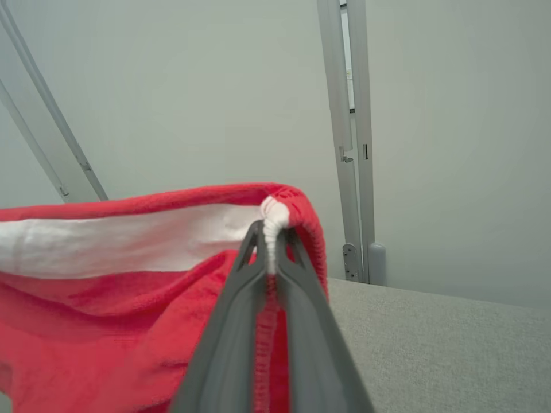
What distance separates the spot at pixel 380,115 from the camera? 555 mm.
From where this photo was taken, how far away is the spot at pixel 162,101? 750 mm.
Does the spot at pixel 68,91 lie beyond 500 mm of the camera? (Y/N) Y.
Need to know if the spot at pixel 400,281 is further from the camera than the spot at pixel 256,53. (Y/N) Y.
